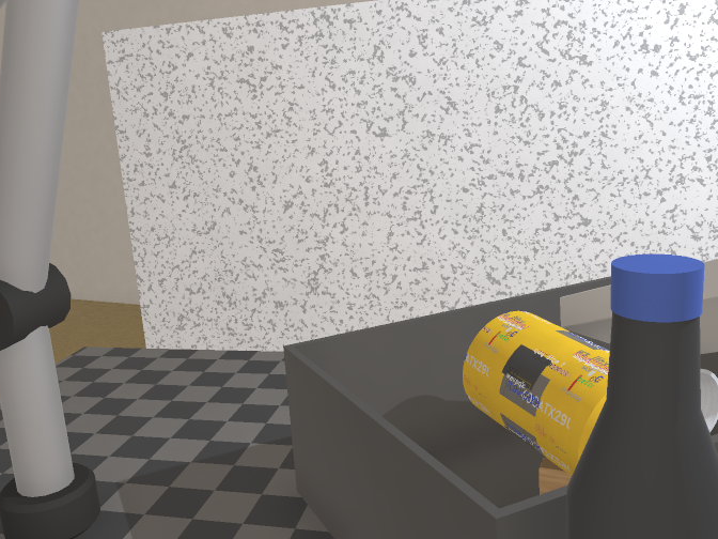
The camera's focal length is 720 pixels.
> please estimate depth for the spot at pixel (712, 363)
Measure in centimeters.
65.1 centimetres.
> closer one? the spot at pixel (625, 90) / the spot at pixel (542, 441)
The spot at pixel (542, 441).
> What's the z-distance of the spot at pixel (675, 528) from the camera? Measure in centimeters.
25.4 centimetres.
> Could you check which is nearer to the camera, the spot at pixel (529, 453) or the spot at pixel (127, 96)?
The spot at pixel (529, 453).
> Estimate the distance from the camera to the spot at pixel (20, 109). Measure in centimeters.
42.9 centimetres.
